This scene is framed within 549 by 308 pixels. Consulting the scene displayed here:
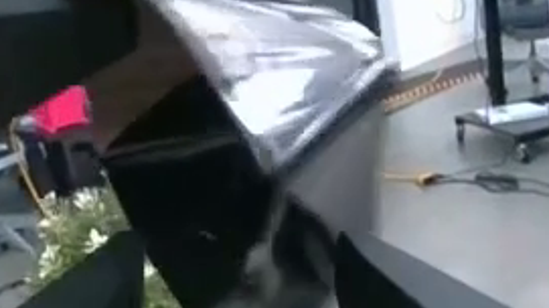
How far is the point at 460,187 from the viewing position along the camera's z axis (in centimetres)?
329.2

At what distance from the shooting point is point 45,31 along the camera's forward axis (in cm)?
13.7

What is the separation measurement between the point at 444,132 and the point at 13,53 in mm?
4040

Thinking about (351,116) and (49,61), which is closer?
(351,116)

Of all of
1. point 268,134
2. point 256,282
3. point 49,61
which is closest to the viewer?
point 268,134

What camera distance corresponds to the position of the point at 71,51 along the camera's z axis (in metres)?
0.142

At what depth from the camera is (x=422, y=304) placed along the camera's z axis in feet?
0.261

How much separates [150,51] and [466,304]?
92 millimetres

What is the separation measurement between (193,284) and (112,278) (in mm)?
43

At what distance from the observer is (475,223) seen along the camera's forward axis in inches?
113.83

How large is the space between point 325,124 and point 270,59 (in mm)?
14

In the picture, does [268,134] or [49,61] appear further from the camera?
[49,61]

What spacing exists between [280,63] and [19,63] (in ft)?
0.226

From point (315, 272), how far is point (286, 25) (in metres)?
0.042

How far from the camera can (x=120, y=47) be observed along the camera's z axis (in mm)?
146

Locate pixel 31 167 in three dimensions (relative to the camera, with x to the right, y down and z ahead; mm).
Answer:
(-967, 53, 2508)

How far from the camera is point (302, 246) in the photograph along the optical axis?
108 millimetres

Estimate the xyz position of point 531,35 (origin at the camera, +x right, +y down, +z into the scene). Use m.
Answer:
(1.330, -0.625, 3.643)

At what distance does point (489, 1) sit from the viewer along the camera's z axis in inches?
142.28

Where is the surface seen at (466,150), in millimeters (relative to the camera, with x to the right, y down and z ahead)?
(1008, -18, 3681)

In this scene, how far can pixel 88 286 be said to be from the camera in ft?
0.262

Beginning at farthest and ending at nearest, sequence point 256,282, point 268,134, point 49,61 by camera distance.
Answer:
point 49,61 > point 256,282 > point 268,134
